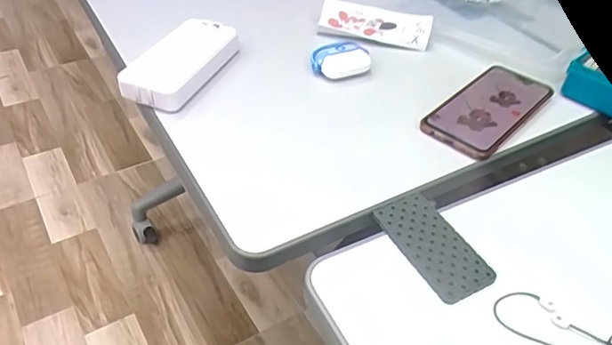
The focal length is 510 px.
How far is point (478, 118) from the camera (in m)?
0.535
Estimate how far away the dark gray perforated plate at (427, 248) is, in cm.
40.9
